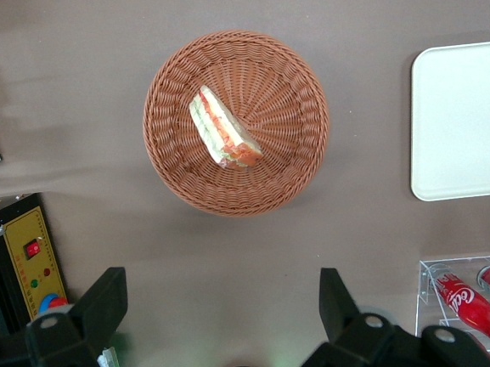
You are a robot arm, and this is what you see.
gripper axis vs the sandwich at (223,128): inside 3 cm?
No
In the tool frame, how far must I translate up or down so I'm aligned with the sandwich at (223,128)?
Up 5.6 cm
